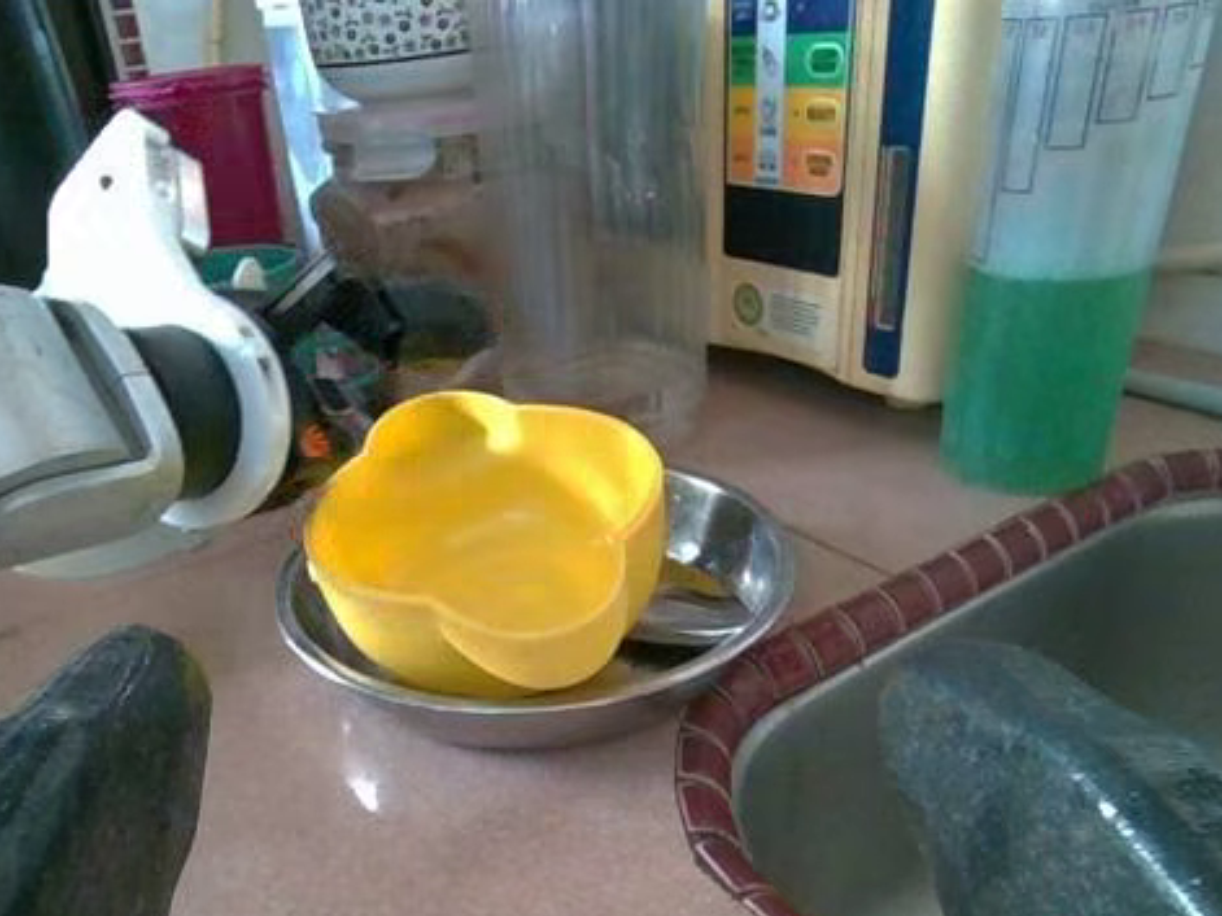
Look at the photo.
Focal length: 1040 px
Q1. To grasp the bowl located at column 489, row 543, what opening width is needed? [cm] Round it. Leave out the unit.
A1. 11

Q2. The bowl located at column 489, row 543 — depth? [cm] Round it. Leave out the unit.
A2. 35

Q3. Depth to the shallow metal dish located at column 725, row 533, please. [cm] Round it. Leave out the unit.
A3. 36

